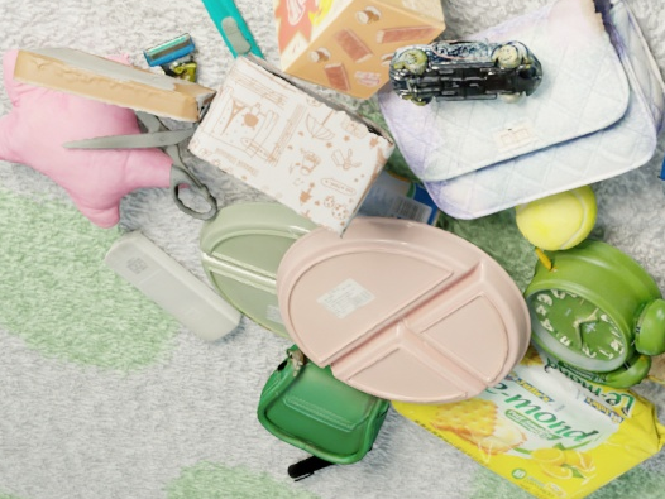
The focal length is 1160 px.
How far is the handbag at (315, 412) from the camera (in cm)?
120.9
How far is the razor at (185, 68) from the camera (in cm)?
100.2
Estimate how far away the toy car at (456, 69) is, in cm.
80.2
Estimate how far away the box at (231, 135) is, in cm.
86.7
